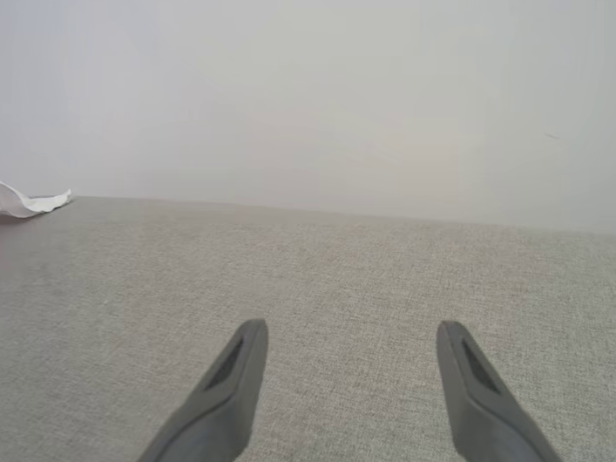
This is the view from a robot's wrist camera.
Input: What is the distance between the point at (536, 80) and the plain pale wall @ (347, 75), measured point to point? (in inches)
Output: 7.9 in
Input: In this picture, how far from the camera is the plain pale wall @ (347, 75)? (in inches)
Output: 19.4 in
Input: How far is the point at (536, 80) from me, looking through this camera? (in inches)
Output: 17.0 in
Input: Which is farther out, the point at (23, 50) or the point at (383, 424)?
Output: The point at (23, 50)
Input: Can you tell how far the point at (204, 315) is from the camera? (in inches)
Output: 10.2 in
Input: The point at (23, 50) and the point at (498, 206): distance? (in inches)
Output: 25.9 in
Input: So which is further, the point at (431, 292) or the point at (498, 206)?
Output: The point at (498, 206)
